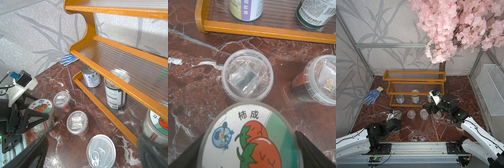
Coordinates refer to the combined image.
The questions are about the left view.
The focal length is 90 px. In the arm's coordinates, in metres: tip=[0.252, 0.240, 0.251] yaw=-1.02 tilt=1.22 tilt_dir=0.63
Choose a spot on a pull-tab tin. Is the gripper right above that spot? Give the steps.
Pull-tab tin: at (100, 149)
Going straight down, the gripper lands at: (109, 161)
Gap right in the image ≈ -0.019 m
Gap up in the image ≈ 0.024 m
Image right, in the arm's axes = (cos(yaw), sin(yaw)) = (cos(-1.02), sin(-1.02)) = (0.523, -0.852)
Image up, in the arm's axes = (-sin(yaw), cos(yaw)) = (0.852, 0.523)
Move = gap right * image right + gap up * image up = -0.019 * (0.523, -0.852) + 0.024 * (0.852, 0.523) = (0.011, 0.029) m
Goal = tip + move = (0.252, 0.240) + (0.011, 0.029) = (0.263, 0.269) m
Distance to move = sqrt(0.011^2 + 0.029^2) = 0.031 m
Lined up (within 0.02 m)? 0.031 >= 0.02, so no
